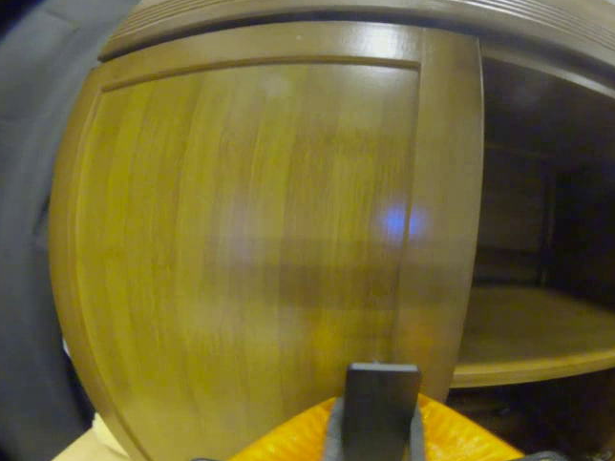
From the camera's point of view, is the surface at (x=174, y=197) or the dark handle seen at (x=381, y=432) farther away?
the surface at (x=174, y=197)
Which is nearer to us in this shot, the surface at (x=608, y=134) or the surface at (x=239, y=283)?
the surface at (x=239, y=283)
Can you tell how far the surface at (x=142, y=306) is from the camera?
about 0.152m
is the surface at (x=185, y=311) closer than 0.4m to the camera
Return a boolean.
true
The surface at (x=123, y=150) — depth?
about 0.152m
